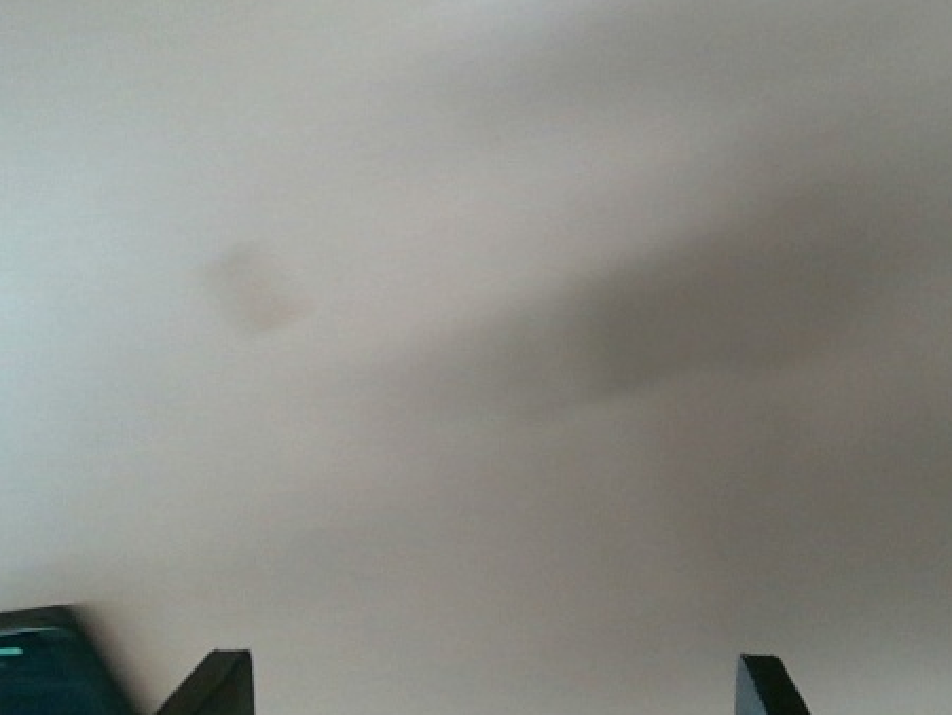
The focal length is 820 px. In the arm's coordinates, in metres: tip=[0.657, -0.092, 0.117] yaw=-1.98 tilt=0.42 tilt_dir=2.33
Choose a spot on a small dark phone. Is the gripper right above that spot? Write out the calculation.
Small dark phone: at (37, 665)
Where the gripper would land: (580, 376)
Offset right in the image: about -0.246 m
Offset up in the image: about -0.156 m
Image right, in the arm's axes = (cos(yaw), sin(yaw)) = (cos(-1.98), sin(-1.98)) = (-0.398, -0.917)
Image up, in the arm's axes = (-sin(yaw), cos(yaw)) = (0.917, -0.398)
Move = offset right * image right + offset up * image up = -0.246 * (-0.398, -0.917) + (-0.156) * (0.917, -0.398) = (-0.045, 0.288) m
Goal = tip + move = (0.657, -0.092) + (-0.045, 0.288) = (0.612, 0.196) m
Length of the move = sqrt((-0.045)^2 + 0.288^2) = 0.291 m
Lined up (within 0.02 m)? 0.291 >= 0.02, so no
